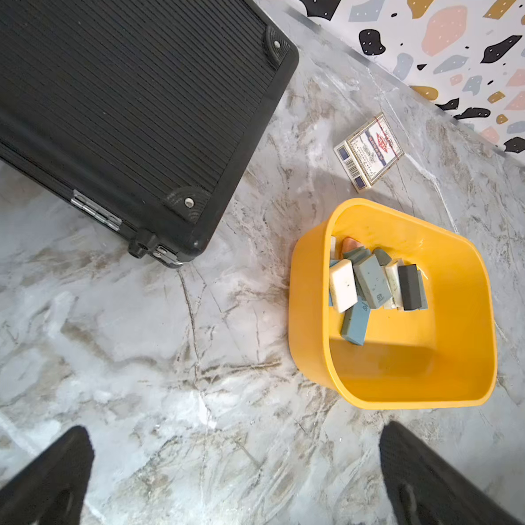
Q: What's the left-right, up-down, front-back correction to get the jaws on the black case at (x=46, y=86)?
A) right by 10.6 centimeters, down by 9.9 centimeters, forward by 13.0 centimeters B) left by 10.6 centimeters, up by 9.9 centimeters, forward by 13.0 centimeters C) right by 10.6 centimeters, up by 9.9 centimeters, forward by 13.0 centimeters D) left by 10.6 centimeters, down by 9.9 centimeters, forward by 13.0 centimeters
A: B
